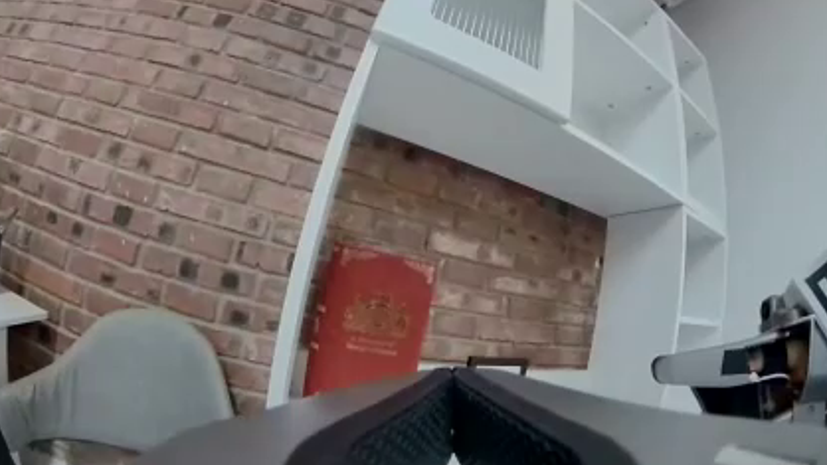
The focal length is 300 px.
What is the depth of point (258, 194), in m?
0.521
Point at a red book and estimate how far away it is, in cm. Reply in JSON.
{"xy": [374, 297], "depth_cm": 46.7}
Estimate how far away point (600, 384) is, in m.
0.668
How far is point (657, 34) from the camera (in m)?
0.722
